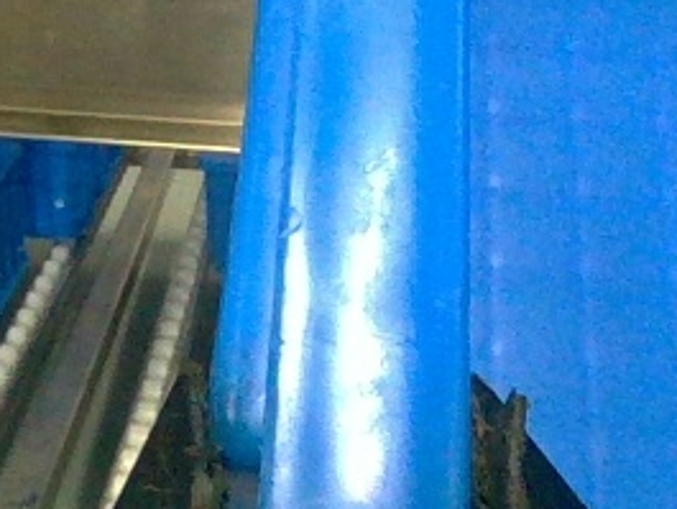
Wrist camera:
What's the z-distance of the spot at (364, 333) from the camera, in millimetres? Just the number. 81
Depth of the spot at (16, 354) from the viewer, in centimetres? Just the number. 114.5
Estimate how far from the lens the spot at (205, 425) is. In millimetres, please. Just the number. 86
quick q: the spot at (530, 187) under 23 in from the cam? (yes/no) yes
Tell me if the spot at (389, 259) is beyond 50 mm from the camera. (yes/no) yes
